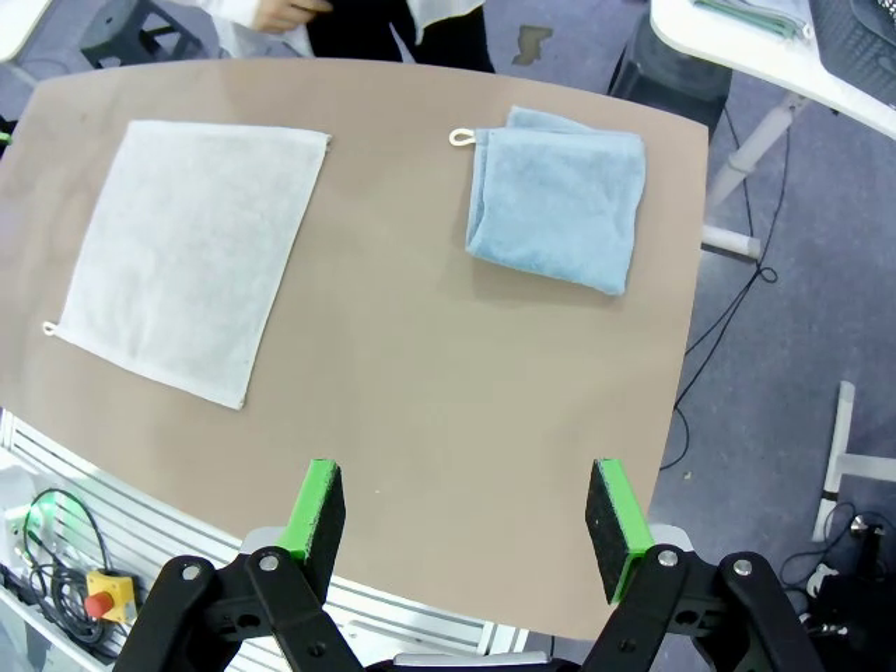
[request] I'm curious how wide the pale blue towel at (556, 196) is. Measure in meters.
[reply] About 0.176 meters
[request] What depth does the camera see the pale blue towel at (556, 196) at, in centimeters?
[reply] About 49.9 centimeters
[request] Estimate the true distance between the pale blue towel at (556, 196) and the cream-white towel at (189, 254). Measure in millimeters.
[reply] About 438 millimeters
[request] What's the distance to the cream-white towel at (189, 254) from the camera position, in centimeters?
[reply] About 56.3 centimeters
